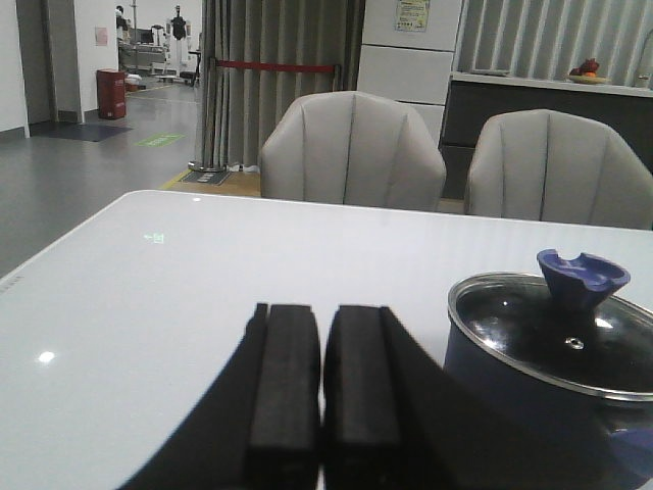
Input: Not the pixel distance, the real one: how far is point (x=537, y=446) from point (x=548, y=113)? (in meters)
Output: About 1.379 metres
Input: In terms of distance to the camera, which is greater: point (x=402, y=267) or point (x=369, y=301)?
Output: Point (x=402, y=267)
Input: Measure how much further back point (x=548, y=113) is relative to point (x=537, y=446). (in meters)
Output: About 1.229 metres
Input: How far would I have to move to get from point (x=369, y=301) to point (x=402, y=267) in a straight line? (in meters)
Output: About 0.116 metres
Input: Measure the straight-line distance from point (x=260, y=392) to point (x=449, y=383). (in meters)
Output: About 0.033 metres
